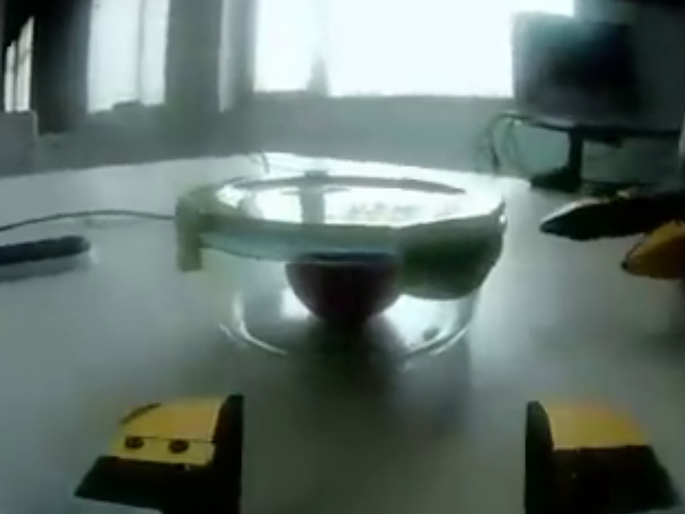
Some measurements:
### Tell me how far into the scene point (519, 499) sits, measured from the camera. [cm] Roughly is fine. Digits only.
13

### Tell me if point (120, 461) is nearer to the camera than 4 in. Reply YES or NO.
YES.

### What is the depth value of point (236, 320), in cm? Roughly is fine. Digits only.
26

